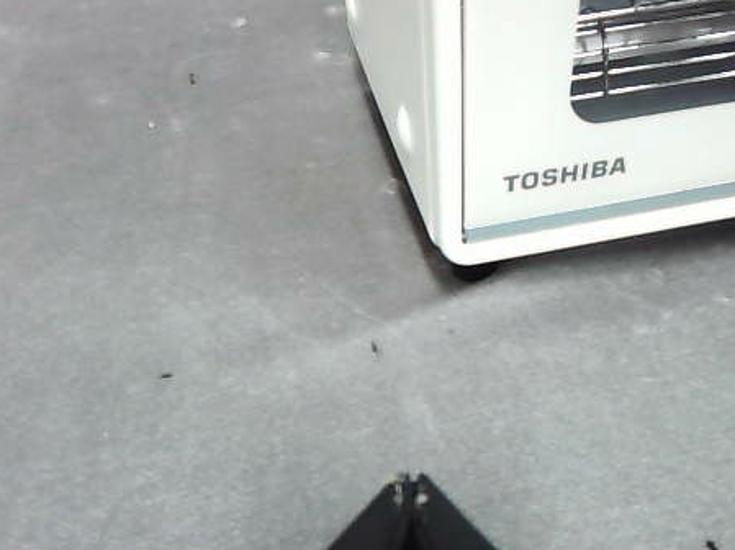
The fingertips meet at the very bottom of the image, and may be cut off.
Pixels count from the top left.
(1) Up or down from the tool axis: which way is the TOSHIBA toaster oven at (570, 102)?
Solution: up
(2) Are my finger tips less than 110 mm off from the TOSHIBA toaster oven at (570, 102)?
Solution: no
